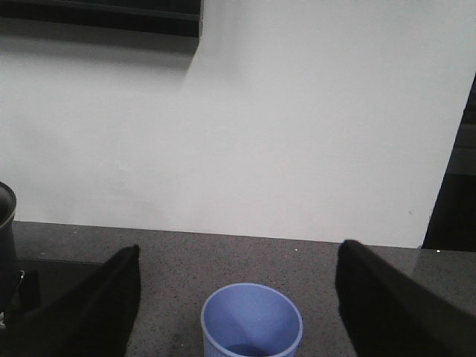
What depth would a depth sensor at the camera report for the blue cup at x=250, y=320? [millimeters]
Approx. 337 millimeters

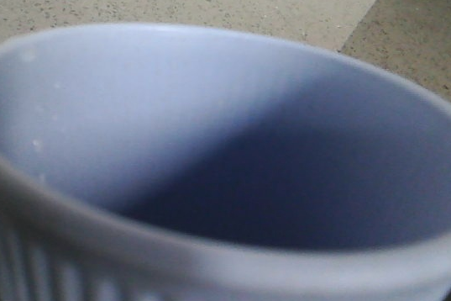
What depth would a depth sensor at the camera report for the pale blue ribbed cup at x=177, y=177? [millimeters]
Approx. 119 millimeters

